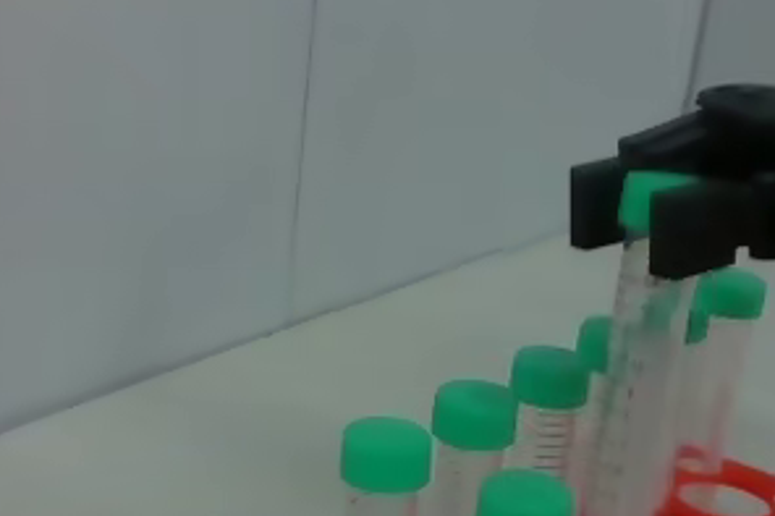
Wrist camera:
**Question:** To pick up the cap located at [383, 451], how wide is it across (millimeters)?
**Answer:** about 20 millimeters

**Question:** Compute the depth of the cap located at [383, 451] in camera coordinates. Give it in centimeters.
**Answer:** about 35.2 centimeters

